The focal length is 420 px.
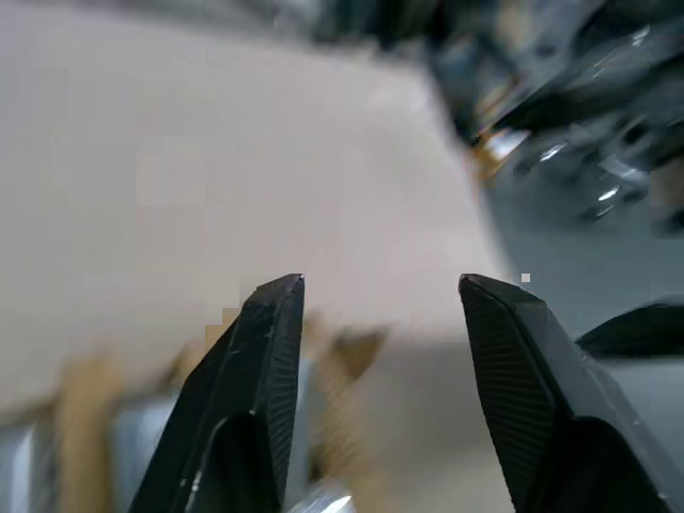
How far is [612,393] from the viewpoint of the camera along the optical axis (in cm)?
6.1

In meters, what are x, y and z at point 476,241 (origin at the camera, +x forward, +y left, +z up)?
(0.335, -0.107, 0.016)

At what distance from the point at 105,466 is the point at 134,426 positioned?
16 millimetres

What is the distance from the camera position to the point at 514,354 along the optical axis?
6.9 centimetres

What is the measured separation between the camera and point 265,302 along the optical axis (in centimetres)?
8.0

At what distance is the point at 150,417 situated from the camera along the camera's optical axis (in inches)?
5.96

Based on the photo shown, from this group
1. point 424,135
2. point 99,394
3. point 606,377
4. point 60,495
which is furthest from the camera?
point 424,135

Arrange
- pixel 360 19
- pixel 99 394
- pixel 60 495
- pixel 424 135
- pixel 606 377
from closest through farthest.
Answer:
pixel 606 377 → pixel 60 495 → pixel 99 394 → pixel 424 135 → pixel 360 19

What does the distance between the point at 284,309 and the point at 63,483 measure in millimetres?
121

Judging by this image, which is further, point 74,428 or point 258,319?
point 74,428

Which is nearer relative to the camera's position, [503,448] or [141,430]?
[503,448]

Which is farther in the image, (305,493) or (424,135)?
(424,135)

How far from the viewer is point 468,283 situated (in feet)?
0.315

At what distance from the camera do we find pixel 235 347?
68 mm

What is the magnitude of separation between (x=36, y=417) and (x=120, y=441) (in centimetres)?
3.4

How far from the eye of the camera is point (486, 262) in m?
0.323

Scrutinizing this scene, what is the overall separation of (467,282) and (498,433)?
0.033 m

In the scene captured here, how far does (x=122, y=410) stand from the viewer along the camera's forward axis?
0.152m

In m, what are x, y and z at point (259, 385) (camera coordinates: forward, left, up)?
(0.062, 0.012, -0.018)

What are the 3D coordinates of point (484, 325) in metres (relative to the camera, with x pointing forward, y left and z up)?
(0.085, -0.029, -0.013)

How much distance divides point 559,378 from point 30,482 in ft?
0.522

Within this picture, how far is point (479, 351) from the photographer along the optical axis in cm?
8.8
